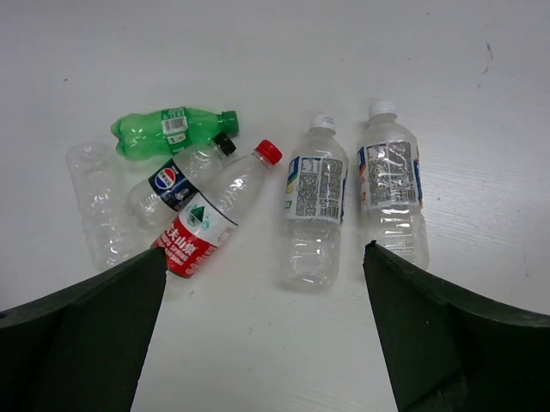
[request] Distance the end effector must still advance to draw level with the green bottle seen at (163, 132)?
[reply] Approx. 262 millimetres.
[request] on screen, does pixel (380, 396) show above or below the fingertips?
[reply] Below.
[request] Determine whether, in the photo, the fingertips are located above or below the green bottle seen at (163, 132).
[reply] Below.
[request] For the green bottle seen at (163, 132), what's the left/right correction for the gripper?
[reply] 134 millimetres to the left.
